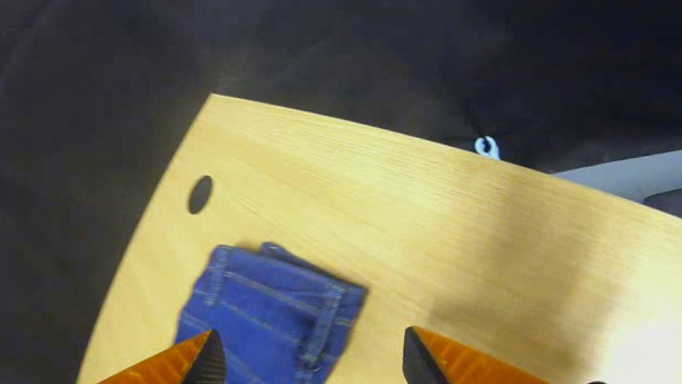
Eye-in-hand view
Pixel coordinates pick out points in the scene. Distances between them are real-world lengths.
**Question:** Checking: how far is the spot at pixel (180, 373) from the spot at pixel (216, 375)? No need to be exact. Tell me briefly.
**Answer:** The distance is about 3 centimeters.

**Question:** Estimate the camera's range to the spot at pixel (209, 338). No need to be exact. Tell me briefly.
**Answer:** Roughly 13 centimeters from the viewpoint.

**Question:** Are the camera and the spot at pixel (189, 351) more than 6 centimeters apart? Return a boolean.
**Answer:** True

